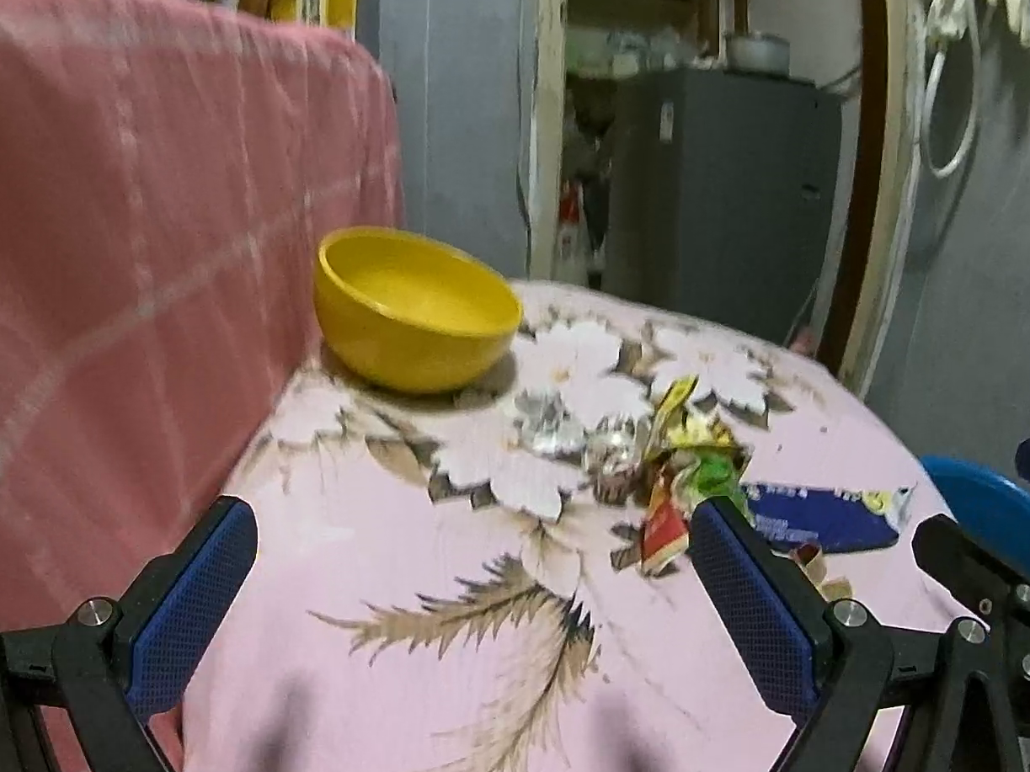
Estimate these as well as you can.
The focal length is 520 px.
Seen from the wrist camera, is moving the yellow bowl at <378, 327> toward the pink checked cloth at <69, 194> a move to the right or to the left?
Left.
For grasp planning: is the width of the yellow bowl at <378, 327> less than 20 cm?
Yes.
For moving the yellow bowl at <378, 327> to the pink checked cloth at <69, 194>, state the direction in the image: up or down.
Up.
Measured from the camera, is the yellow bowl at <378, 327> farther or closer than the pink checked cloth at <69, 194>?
Farther.
